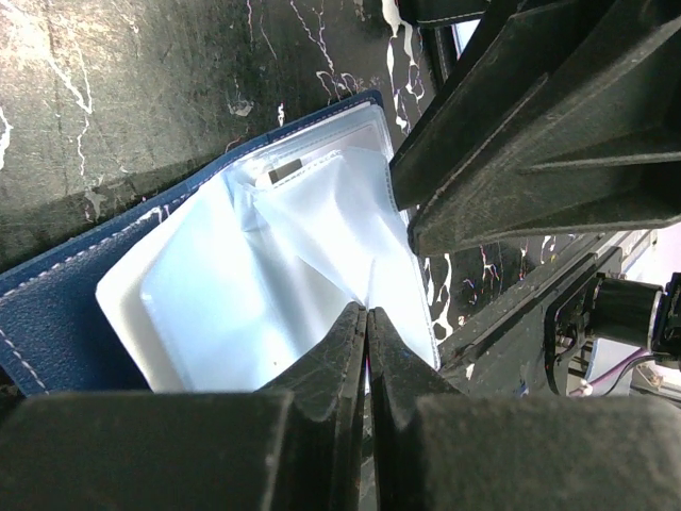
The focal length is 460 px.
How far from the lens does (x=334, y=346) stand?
10.5cm

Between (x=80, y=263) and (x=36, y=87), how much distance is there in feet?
0.15

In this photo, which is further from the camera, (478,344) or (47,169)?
(478,344)

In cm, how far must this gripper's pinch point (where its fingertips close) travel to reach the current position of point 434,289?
11.4

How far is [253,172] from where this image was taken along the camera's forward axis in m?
0.15

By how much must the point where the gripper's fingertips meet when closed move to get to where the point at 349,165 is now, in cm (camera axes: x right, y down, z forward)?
(-0.5, -5.3, 2.5)

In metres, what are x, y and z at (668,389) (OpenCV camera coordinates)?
(0.505, 0.205, 0.664)

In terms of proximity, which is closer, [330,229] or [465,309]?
[330,229]

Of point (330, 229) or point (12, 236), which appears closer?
point (12, 236)

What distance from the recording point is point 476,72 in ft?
0.42

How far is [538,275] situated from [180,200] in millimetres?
303

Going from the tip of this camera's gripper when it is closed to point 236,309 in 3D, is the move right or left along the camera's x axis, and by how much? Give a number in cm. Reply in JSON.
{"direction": "left", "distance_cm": 4.2}

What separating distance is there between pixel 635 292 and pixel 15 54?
46.9cm

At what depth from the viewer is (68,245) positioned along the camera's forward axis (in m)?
0.12

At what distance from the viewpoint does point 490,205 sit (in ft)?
0.40

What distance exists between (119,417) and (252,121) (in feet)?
0.46

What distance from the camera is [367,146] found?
18.3 centimetres

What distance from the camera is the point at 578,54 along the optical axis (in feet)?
0.34

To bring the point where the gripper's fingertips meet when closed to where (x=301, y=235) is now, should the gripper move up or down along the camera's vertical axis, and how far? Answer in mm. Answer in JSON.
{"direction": "up", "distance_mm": 26}

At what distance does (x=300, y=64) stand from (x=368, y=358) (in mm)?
116

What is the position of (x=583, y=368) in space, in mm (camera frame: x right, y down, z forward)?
(254, 118, 459)

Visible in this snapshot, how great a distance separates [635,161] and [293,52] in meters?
0.12

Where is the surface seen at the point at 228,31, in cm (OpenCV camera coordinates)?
(-3.5, -7.1, 14.9)

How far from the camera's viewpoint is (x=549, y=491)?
0.03m

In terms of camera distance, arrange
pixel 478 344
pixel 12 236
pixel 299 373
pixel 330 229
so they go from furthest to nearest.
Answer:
pixel 478 344 → pixel 330 229 → pixel 12 236 → pixel 299 373

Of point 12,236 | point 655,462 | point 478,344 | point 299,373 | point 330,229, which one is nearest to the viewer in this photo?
point 655,462

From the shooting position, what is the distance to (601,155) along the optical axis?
0.12 m
